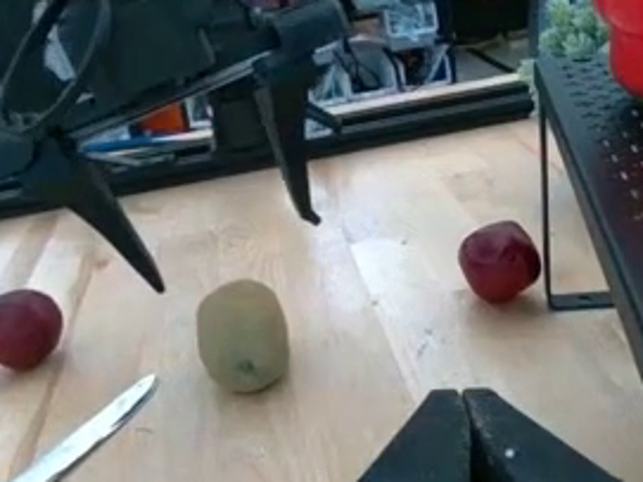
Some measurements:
Input: What depth does the camera see the spot at pixel [530, 404] at? (Unit: metres)
Output: 0.350 m
Input: Estimate depth: the spot at pixel [485, 476]. (Unit: metres)
Output: 0.082 m
Input: For this image, is the camera closer to the spot at pixel [262, 210] or not, when compared with the spot at pixel [475, 245]?
Output: No
Input: depth of the spot at pixel [451, 160] relative to the spot at pixel [278, 84], how much more
(Unit: metres)
Output: 0.321 m
